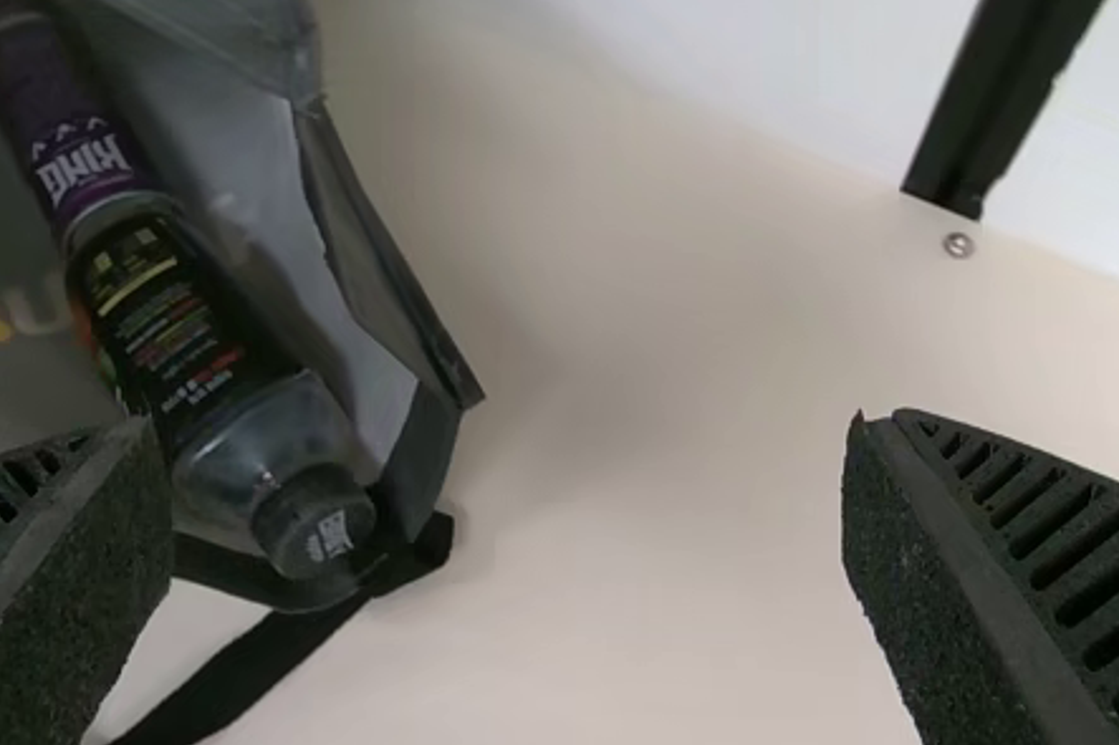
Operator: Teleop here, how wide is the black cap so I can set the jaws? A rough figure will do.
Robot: about 40 millimetres
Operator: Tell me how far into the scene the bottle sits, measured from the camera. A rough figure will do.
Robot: about 350 millimetres
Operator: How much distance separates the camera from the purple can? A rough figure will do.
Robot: about 426 millimetres
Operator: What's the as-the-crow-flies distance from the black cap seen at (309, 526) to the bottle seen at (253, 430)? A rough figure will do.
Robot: about 40 millimetres
